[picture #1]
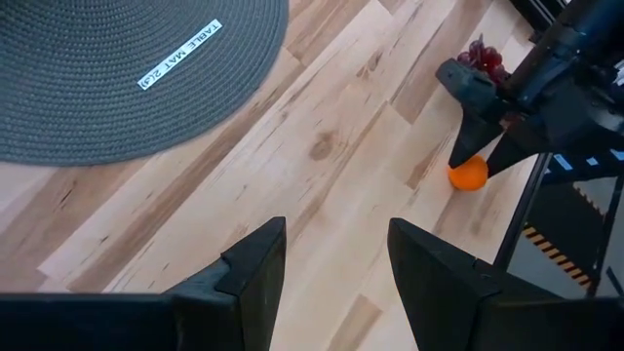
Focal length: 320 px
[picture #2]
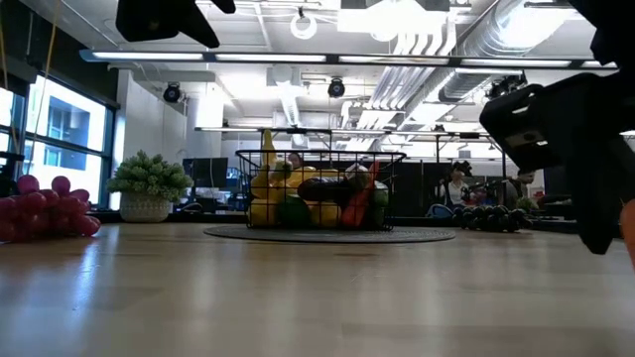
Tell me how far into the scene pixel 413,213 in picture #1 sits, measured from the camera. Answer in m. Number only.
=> 0.347
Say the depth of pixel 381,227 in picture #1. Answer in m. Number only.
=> 0.329
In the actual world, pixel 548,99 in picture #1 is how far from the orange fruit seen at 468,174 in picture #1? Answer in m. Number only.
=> 0.108
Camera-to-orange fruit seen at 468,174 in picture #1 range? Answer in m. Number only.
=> 0.350
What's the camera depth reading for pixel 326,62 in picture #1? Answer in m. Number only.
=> 0.340
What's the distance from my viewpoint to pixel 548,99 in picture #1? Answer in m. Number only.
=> 0.265
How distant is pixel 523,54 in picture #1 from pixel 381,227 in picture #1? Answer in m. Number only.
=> 0.370
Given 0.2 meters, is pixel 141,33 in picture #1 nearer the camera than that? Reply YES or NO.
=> NO.
